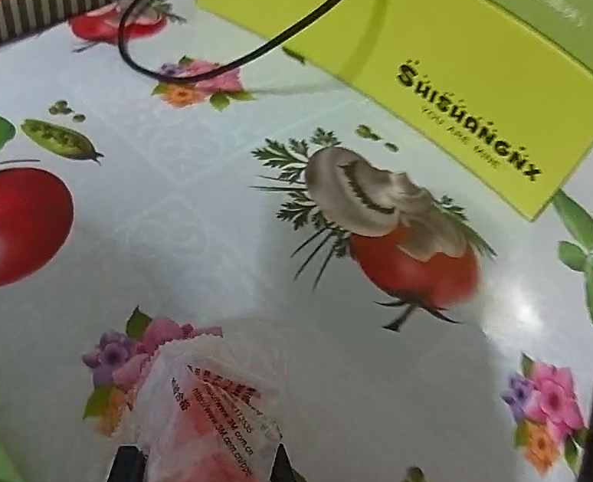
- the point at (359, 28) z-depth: 9.9 inches
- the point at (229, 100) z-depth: 9.9 inches
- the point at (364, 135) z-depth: 10.0 inches
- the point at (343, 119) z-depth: 10.2 inches
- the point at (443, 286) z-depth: 8.1 inches
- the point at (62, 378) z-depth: 5.8 inches
